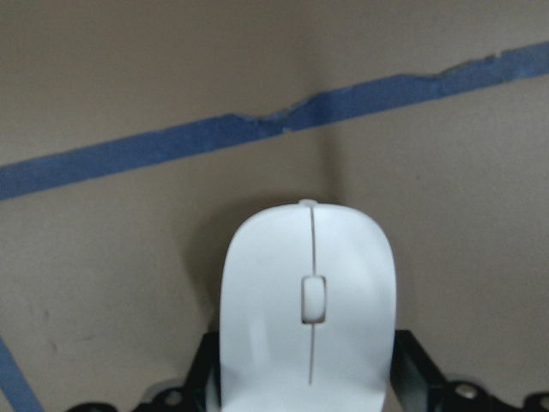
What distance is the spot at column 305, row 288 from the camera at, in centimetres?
Estimated at 13.1 cm.

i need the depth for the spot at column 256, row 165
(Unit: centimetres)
Somewhere near 13.3 cm.

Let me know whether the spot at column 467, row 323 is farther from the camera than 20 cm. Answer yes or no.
no

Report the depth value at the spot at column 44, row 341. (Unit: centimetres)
Approximately 14.5 cm.

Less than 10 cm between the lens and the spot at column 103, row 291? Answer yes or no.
no

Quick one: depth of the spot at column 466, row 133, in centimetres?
About 13.8 cm from the camera.

